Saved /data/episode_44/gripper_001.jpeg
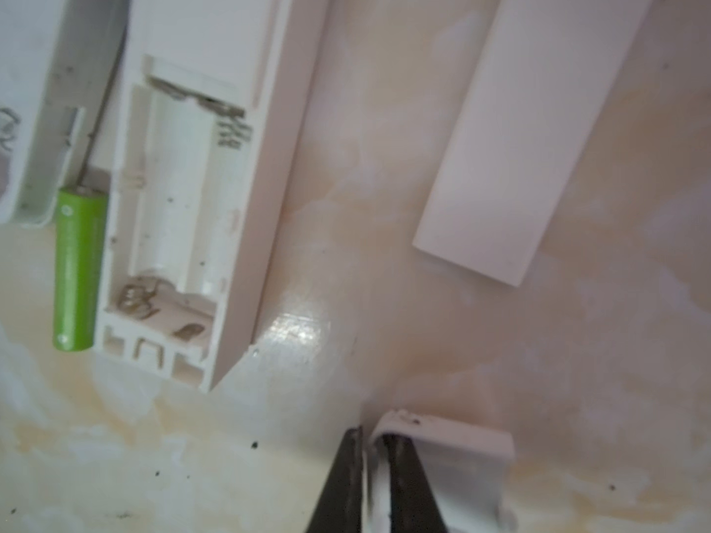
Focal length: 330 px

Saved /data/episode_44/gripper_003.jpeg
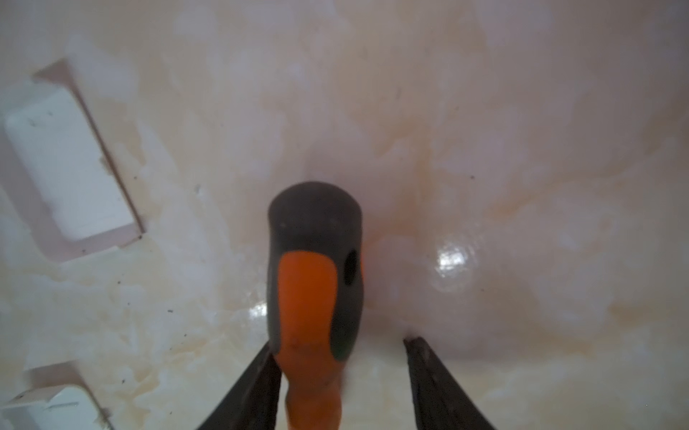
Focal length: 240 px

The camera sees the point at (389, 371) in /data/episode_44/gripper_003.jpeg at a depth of one hundred one millimetres.
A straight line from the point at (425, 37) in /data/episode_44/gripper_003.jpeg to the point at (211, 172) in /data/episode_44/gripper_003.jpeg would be eighty millimetres long.
